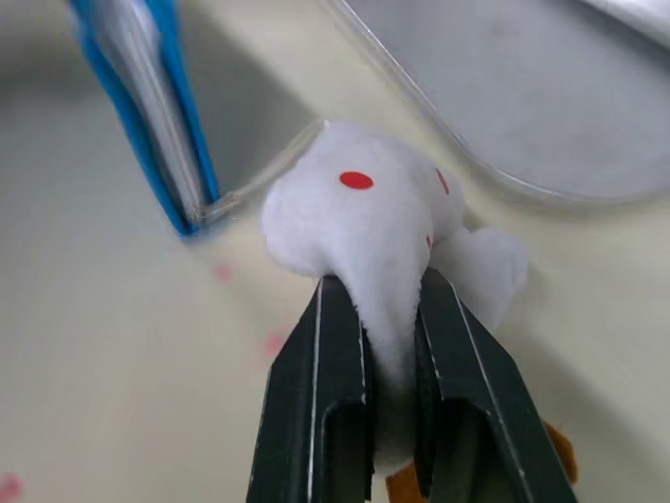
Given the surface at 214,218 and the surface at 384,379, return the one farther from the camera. the surface at 214,218
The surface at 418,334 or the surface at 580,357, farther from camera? the surface at 580,357
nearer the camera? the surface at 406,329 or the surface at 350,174 the surface at 406,329
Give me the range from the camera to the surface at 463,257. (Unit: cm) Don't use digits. twelve centimetres
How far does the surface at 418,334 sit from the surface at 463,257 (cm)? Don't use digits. six centimetres
